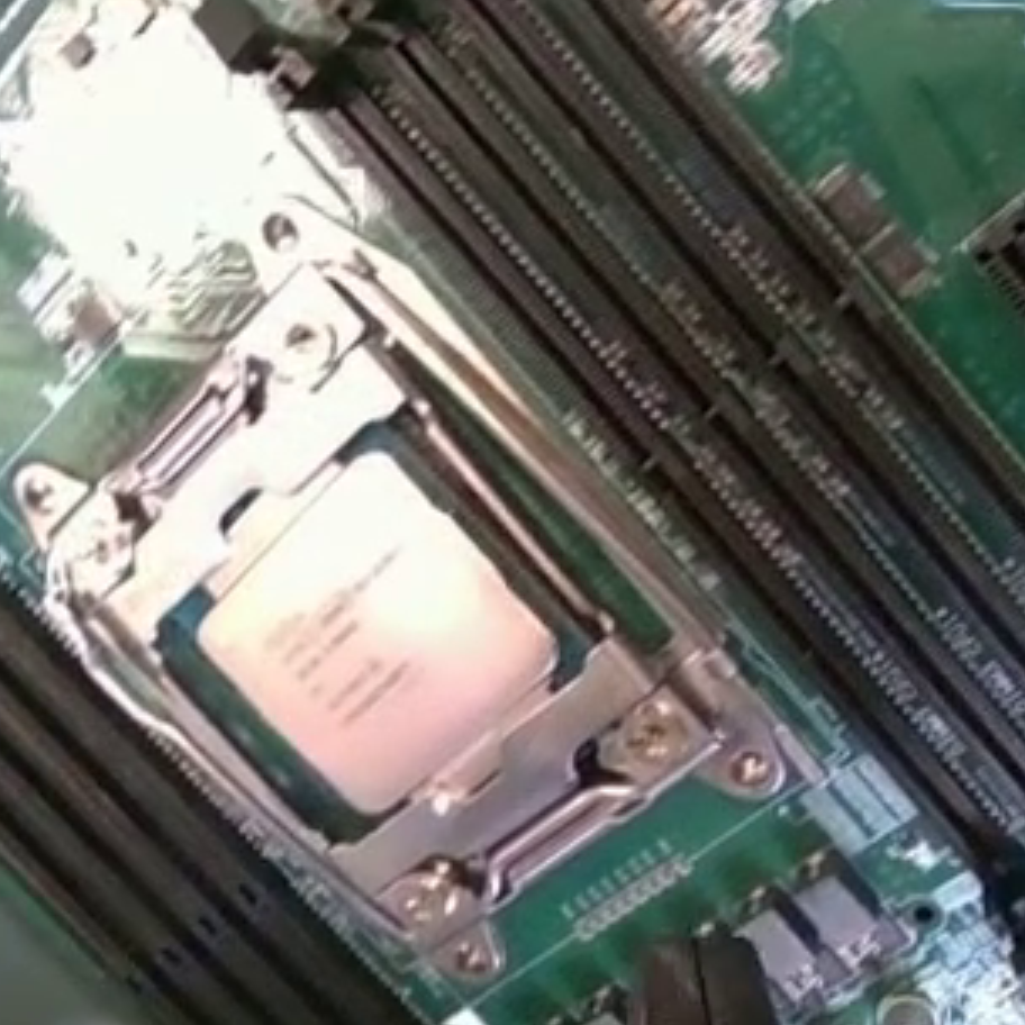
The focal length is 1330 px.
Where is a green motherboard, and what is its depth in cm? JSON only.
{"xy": [864, 25], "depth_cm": 15.0}
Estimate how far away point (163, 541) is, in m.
0.19
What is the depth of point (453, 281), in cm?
17.1
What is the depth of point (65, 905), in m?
0.22
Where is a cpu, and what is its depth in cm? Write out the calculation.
Location: (375, 628)
Opposite edges: (280, 537), (477, 744)
Size in the image = sqrt((477 - 280)**2 + (744 - 537)**2) = 286 px
Actual size ~ 3.9 cm
Distance from the camera = focal length * actual size / size in the image = 1330 * 3.9 / 286 = 18.1 cm
